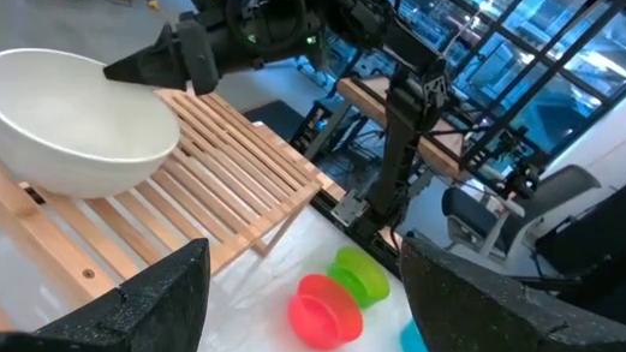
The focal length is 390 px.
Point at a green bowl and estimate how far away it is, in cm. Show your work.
Pixel: (355, 269)
Endpoints: (336, 253), (381, 298)
Span in pixels = √((381 - 336)² + (298 - 253)²) = 64 px
Physical span ≈ 11.4 cm
Depth = focal length × physical span / span in pixels = 390 × 11.4 / 64 = 69.5 cm
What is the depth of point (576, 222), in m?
3.88
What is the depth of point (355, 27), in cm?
38.7
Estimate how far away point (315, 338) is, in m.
0.58
